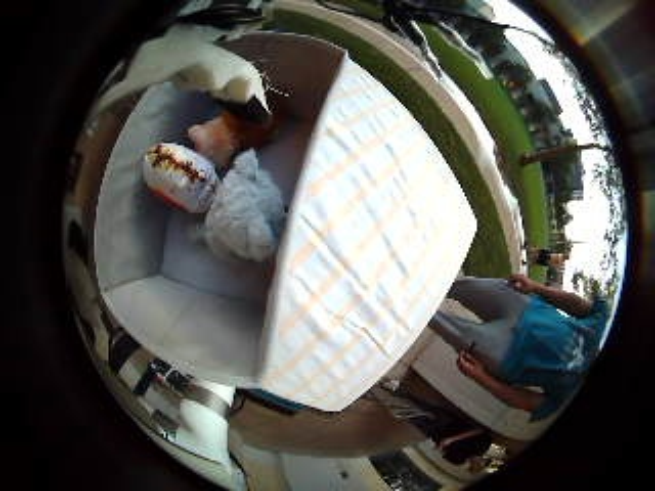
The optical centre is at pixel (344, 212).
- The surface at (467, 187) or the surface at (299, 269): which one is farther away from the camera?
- Ranking the surface at (467, 187) and the surface at (299, 269) by depth, the farther comes out as the surface at (467, 187).
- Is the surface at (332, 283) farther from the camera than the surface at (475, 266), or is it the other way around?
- Between the surface at (332, 283) and the surface at (475, 266), the object deeper in the scene is the surface at (475, 266).
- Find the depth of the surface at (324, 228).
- Seen from the camera, the surface at (324, 228) lies at a depth of 25.5 cm.
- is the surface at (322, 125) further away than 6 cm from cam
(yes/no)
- Yes.
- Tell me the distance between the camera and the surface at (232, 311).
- The camera sees the surface at (232, 311) at a depth of 19.6 cm.
